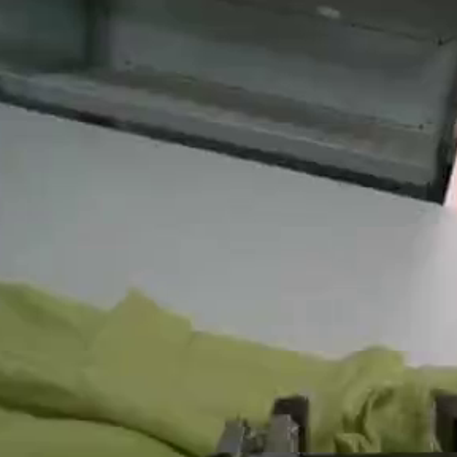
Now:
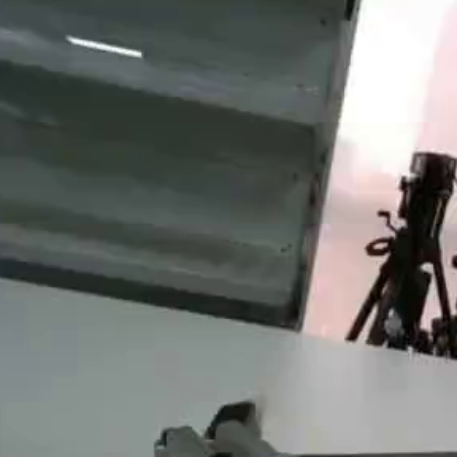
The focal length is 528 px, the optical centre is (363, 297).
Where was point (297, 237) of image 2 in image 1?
[438, 113]
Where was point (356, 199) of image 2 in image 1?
out of view
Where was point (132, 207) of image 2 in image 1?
[271, 78]
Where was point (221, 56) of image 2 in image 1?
out of view
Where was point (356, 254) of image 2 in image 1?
out of view
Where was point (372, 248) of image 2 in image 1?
out of view
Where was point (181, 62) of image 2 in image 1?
out of view
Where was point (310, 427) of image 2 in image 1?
out of view
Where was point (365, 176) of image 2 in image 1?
out of view
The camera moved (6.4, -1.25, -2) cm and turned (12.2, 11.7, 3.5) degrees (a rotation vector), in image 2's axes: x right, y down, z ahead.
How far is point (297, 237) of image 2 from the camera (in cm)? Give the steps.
Match in image 1: (438, 113)
Lens distortion: small
Corrected for the turn = (438, 113) rotated by (-12.2, -11.7, -3.5) degrees = (321, 232)
Disparity in x = 321 - 297 = 24 px
Pixels from centre = 321 - 363 = -42 px
Depth = (focal length * move right - pixels from centre * move ahead) / disparity = (528 * 6.4 - (-42) * (-2)) / 24 = (3379.2 - 84) / 24 = 3295.2 / 24 = 137.3 cm
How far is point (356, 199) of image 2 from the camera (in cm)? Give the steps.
Match in image 1: out of view, so can't triangulate
Depth by eye: about 146.7 cm
